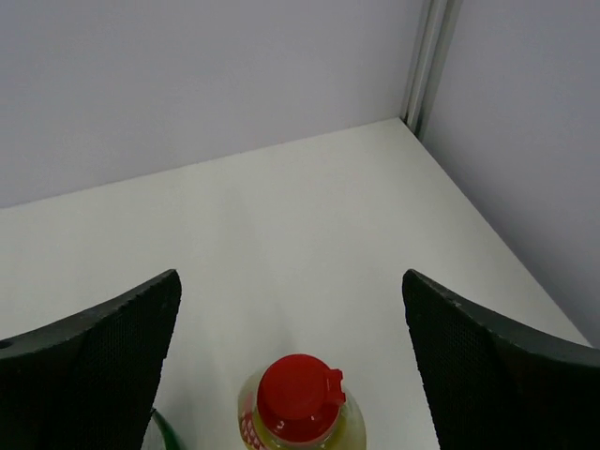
State how much farther from the camera the spot at column 98, row 106 is than the spot at column 117, row 306. (Unit: cm)
=> 30.7cm
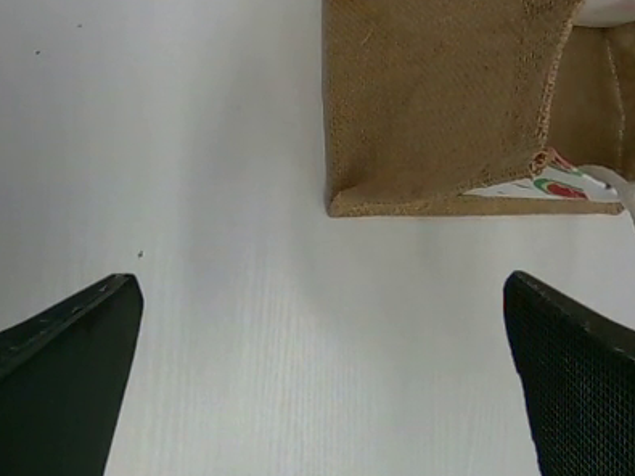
State how much farther from the camera the spot at column 253, row 396 is than the spot at column 494, row 53. (Unit: cm)
=> 10.4cm
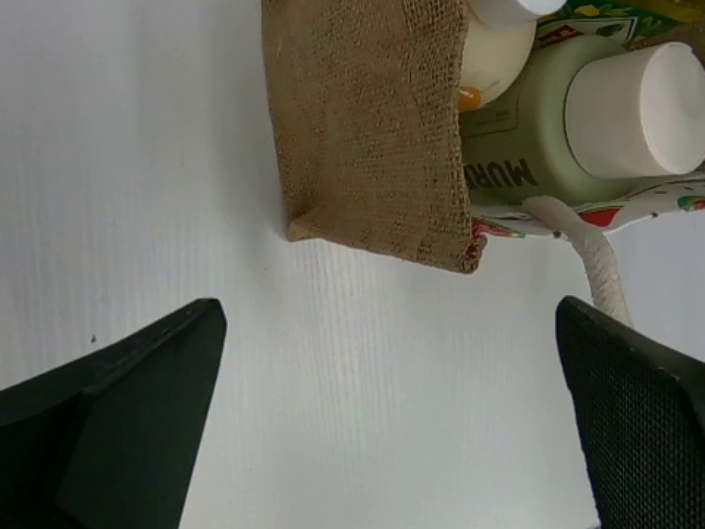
State how much farther from the camera the spot at column 165, row 58 is than the spot at column 495, row 56. (Unit: cm)
=> 7.7cm
